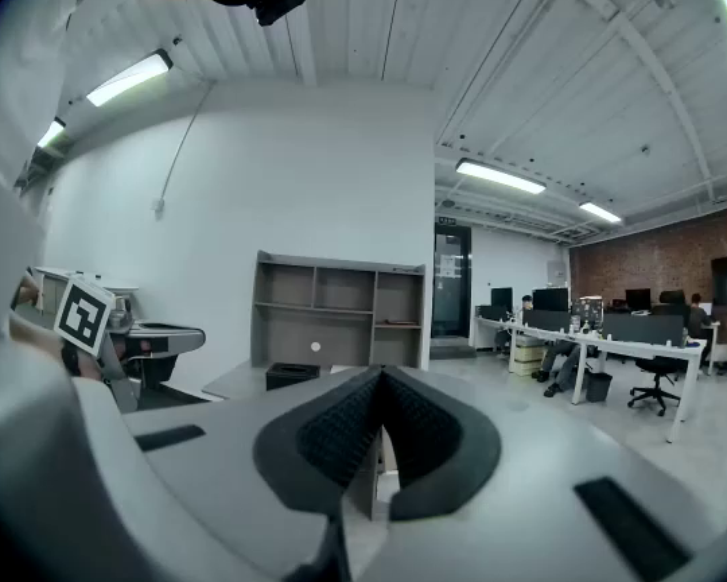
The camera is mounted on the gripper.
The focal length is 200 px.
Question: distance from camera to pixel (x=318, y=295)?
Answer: Approx. 109.6 centimetres.

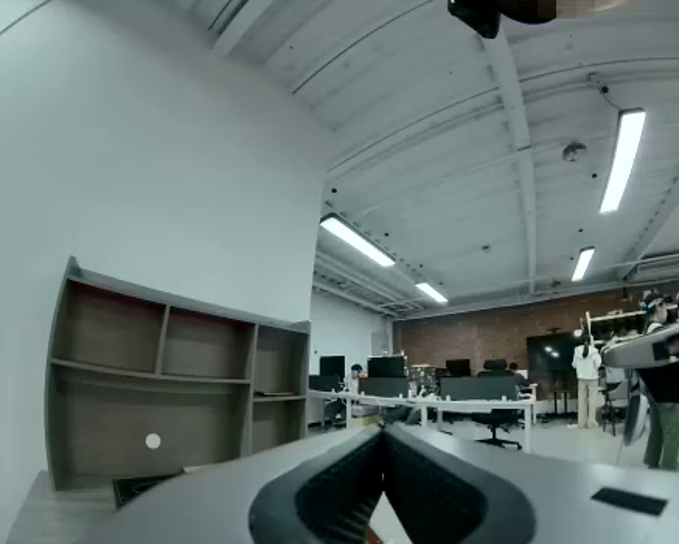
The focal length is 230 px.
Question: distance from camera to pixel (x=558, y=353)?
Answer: Approx. 311.8 centimetres.

